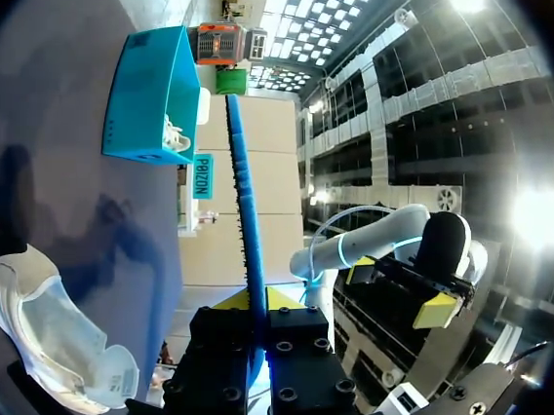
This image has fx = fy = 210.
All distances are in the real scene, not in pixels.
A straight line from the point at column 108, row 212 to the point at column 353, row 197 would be 21.9 feet long.
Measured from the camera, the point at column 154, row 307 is 1.8 feet away.
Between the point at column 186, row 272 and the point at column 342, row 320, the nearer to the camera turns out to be the point at column 186, row 272.
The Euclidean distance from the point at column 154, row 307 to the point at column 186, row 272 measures 5.4 feet.
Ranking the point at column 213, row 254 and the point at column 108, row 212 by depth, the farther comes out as the point at column 213, row 254.
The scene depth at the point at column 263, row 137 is 8.2 feet.
